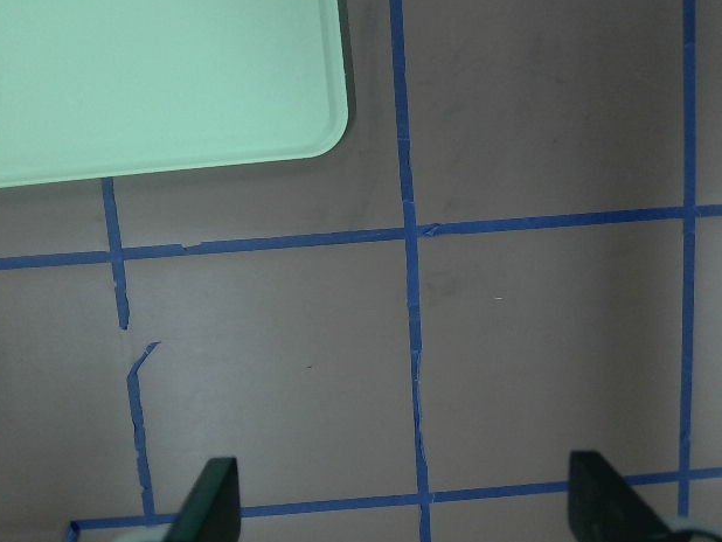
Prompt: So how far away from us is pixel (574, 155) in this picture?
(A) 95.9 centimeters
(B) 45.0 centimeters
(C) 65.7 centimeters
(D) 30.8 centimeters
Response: B

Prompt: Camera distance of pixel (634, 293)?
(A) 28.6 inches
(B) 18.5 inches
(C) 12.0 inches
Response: B

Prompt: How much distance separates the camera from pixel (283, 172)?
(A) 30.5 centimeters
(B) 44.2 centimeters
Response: B

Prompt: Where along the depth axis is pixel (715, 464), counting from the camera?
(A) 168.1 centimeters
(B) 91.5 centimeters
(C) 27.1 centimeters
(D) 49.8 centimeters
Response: D

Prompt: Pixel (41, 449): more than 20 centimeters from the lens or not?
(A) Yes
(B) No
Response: A

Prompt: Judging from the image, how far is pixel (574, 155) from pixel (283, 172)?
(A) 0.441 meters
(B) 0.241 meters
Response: B

